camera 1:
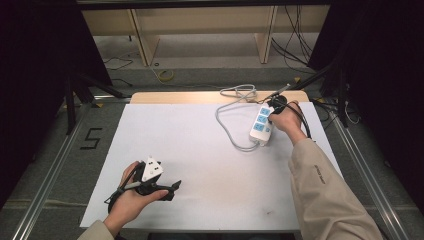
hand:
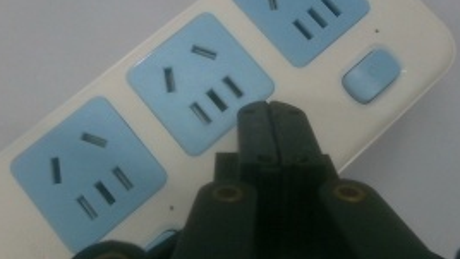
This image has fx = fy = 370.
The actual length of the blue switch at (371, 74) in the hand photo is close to 1.8 centimetres.
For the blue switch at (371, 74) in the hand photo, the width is 1.1 centimetres.
